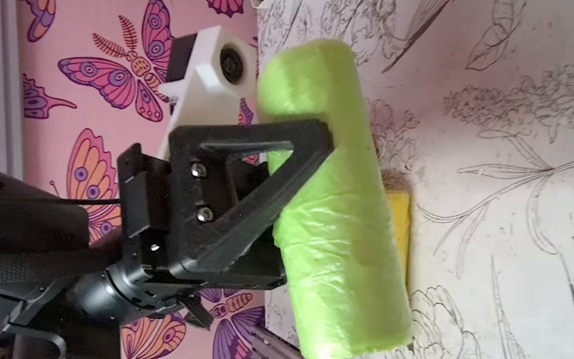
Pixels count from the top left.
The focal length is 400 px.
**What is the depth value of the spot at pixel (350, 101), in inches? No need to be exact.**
7 in

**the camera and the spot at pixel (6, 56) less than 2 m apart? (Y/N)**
Y

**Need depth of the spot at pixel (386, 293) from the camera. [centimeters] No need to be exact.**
16 cm

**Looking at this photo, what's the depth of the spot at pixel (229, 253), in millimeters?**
187 mm

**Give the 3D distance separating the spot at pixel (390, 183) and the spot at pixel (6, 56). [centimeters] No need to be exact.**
63 cm

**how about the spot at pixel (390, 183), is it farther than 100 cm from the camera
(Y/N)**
N

